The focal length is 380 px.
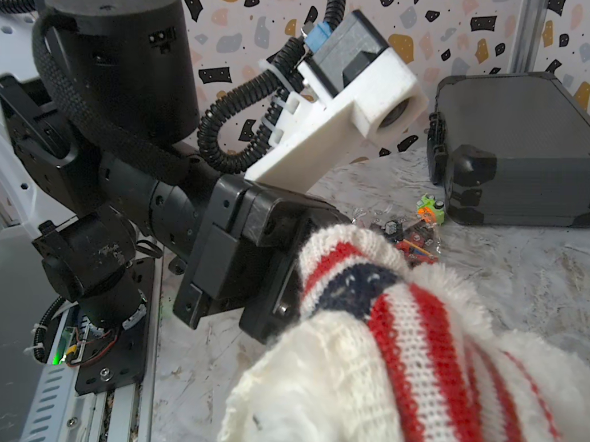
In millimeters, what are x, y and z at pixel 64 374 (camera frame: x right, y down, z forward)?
(-260, 164, 438)

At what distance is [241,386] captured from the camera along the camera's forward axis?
105mm

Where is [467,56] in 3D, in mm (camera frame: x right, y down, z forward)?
(337, -298, 760)

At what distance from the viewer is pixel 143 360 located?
43.4cm

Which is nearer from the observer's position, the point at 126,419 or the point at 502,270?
the point at 126,419

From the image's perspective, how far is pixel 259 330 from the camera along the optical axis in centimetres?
18.1

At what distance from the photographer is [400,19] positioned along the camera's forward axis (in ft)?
2.32

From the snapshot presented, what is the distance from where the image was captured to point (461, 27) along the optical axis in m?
0.73

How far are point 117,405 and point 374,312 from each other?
1.302ft

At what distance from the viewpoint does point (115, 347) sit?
0.45 meters

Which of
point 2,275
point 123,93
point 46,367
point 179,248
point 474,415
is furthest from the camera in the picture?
point 2,275

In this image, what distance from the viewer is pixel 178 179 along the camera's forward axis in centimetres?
20.5

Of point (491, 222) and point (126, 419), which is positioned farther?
point (491, 222)

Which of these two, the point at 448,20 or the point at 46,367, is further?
the point at 448,20

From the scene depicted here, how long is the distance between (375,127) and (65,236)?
1.094 feet

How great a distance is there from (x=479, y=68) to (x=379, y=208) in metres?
0.39

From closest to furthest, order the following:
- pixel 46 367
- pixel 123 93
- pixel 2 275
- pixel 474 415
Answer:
pixel 474 415 < pixel 123 93 < pixel 46 367 < pixel 2 275

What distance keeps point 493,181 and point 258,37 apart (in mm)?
438

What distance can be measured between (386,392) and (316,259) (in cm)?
5.9

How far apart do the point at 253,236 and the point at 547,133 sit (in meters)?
0.55

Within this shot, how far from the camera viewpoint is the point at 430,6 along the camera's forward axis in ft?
2.32

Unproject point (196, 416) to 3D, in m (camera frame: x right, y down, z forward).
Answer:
(-0.098, 0.184, 0.379)

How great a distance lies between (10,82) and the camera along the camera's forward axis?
0.812 ft
